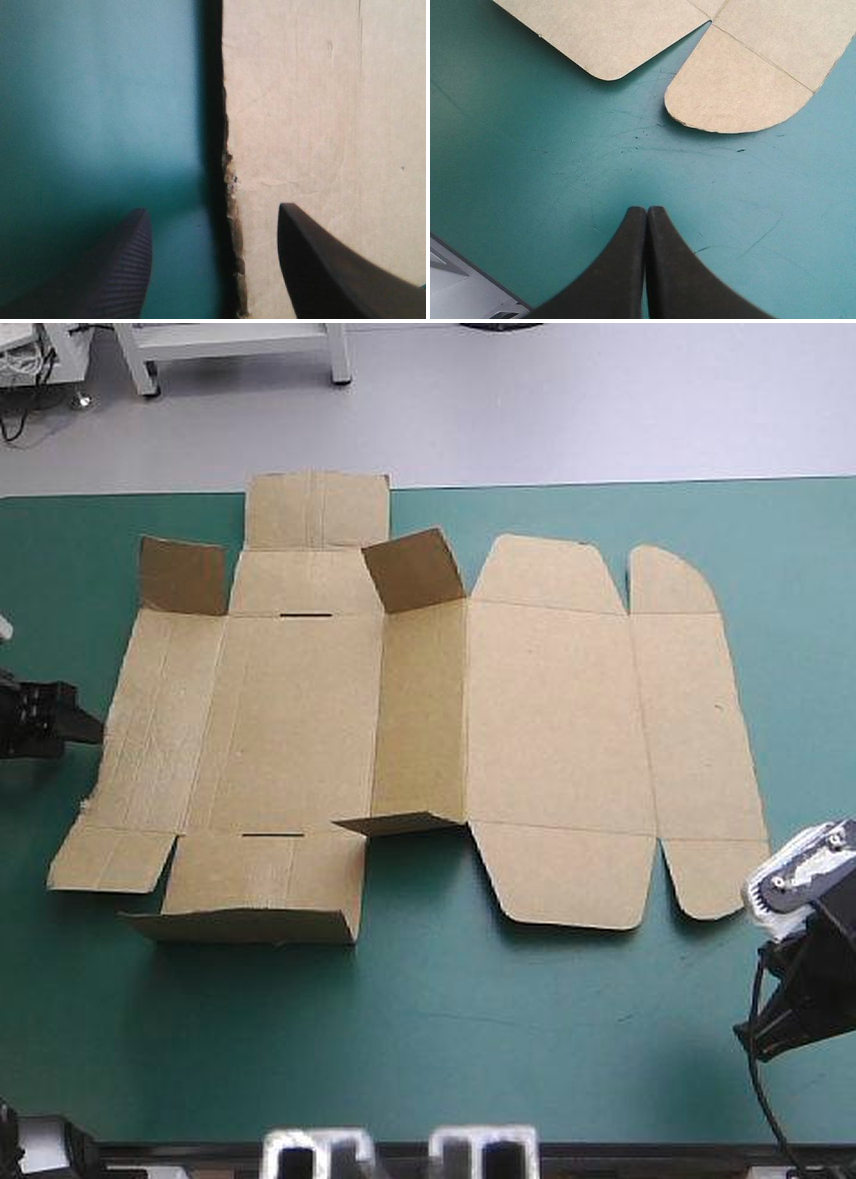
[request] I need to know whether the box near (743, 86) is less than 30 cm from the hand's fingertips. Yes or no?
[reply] Yes
